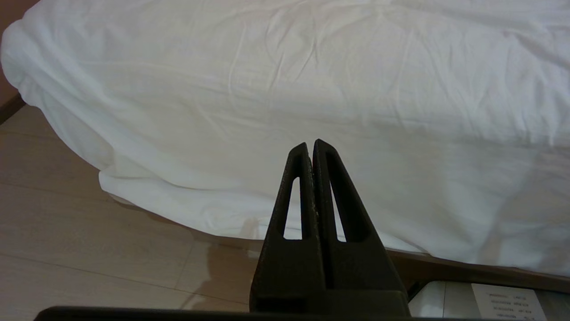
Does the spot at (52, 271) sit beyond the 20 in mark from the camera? Yes
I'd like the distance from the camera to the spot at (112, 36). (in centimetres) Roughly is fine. Approximately 37 cm.
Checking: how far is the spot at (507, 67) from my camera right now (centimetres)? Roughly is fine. Roughly 31 cm from the viewpoint.
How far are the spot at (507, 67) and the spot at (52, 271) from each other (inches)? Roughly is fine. roughly 40 in
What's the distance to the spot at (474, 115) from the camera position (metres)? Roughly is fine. About 0.30 m.
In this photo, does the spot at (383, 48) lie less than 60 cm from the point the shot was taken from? Yes
